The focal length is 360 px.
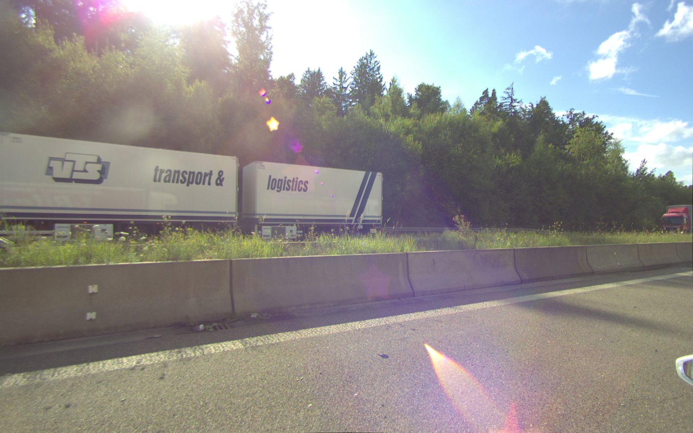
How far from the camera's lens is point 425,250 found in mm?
7596

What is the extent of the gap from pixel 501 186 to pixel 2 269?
49.3m

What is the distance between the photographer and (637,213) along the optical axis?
192 ft

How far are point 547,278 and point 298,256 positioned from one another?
6979 mm

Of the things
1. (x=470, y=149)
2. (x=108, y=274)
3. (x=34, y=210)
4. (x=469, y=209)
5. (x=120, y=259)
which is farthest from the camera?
(x=469, y=209)

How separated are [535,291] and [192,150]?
22.4m

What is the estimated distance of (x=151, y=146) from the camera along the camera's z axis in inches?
967

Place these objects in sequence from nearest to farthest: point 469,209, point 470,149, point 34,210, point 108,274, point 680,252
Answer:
point 108,274 → point 34,210 → point 680,252 → point 470,149 → point 469,209

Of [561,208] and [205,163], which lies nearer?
[205,163]

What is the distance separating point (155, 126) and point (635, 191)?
260 ft

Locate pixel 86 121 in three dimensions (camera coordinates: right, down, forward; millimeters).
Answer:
(-15508, -5565, 20998)

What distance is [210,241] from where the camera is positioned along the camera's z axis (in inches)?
268

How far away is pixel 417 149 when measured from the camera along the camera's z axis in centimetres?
3499

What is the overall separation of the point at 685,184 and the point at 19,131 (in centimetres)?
10389

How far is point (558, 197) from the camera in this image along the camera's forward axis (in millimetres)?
48413

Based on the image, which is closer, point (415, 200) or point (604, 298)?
point (604, 298)

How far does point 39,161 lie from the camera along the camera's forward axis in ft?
42.9

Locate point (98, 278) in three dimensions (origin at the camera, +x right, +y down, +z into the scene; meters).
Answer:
(-3.28, 0.74, 4.66)

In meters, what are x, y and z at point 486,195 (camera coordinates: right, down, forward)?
(14.93, -2.47, 38.57)

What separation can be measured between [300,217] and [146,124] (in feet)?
43.1

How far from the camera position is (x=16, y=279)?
4214 mm

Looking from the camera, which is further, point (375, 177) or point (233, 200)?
point (375, 177)

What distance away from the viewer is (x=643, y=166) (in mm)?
70283
